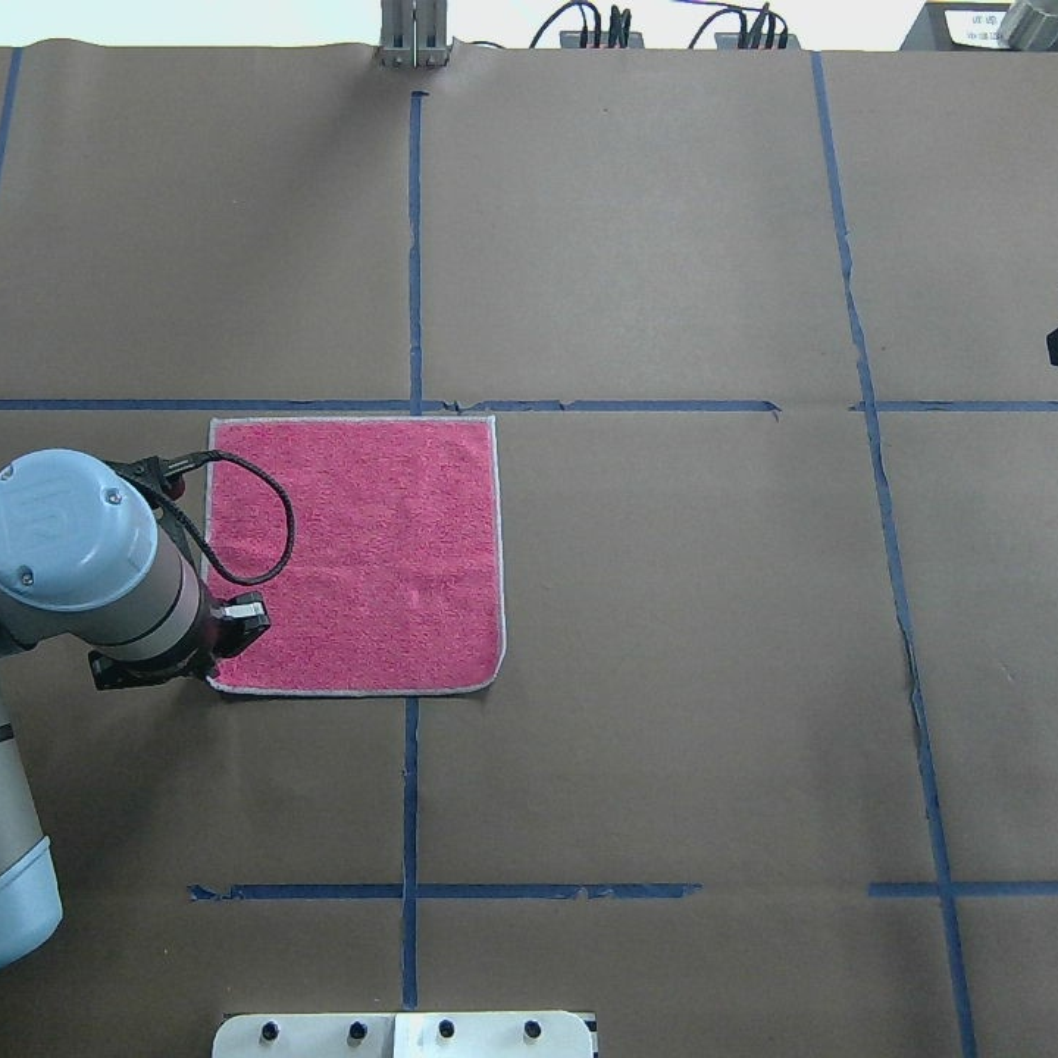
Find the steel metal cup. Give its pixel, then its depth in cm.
(1029, 24), 107.7 cm
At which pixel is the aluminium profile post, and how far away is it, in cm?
(412, 34), 99.2 cm
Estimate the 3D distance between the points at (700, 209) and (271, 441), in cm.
46.1
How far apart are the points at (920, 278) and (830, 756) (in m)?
0.455
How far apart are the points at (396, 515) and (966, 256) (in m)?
0.589
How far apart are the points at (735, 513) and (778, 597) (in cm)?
7.8
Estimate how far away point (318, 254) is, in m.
0.948
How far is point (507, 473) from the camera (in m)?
0.877
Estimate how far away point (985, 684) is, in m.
0.816
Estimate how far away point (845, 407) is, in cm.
89.8
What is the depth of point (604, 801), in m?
0.781
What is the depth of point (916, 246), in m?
0.964
